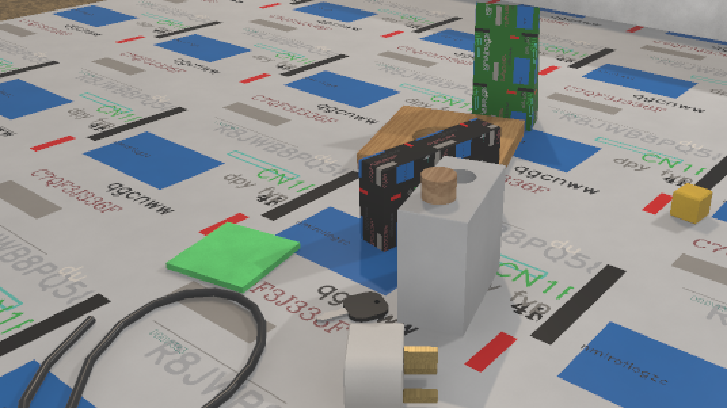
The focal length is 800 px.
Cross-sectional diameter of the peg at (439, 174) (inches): 0.8
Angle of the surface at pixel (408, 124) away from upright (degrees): 90
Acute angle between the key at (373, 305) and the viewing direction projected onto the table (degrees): 69
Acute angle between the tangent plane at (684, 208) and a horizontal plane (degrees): 90
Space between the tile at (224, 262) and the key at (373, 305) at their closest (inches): 2.2
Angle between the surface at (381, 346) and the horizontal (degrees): 0
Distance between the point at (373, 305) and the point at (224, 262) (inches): 4.3
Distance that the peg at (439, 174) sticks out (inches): 0.6
